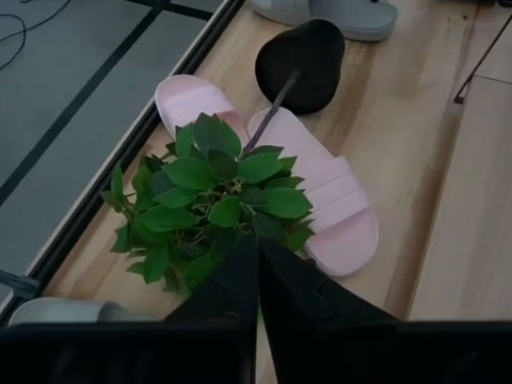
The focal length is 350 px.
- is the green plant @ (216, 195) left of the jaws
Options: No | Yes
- Yes
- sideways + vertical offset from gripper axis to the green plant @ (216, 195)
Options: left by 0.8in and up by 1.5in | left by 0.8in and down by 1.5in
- left by 0.8in and down by 1.5in
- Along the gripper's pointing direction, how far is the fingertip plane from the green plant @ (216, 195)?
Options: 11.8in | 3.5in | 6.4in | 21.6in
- 6.4in
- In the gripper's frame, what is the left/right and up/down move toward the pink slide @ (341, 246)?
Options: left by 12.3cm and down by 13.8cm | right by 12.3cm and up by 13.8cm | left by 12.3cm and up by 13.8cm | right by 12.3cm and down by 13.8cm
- right by 12.3cm and down by 13.8cm
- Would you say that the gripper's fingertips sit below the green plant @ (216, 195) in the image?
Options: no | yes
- yes
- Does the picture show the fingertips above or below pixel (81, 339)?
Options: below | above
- above
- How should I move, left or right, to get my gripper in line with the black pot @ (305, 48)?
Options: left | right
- right
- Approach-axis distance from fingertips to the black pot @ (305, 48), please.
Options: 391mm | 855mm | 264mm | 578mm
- 391mm
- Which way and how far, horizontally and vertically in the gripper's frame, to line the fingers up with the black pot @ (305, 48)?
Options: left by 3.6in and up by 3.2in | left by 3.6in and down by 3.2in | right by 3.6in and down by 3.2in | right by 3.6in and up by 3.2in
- right by 3.6in and up by 3.2in
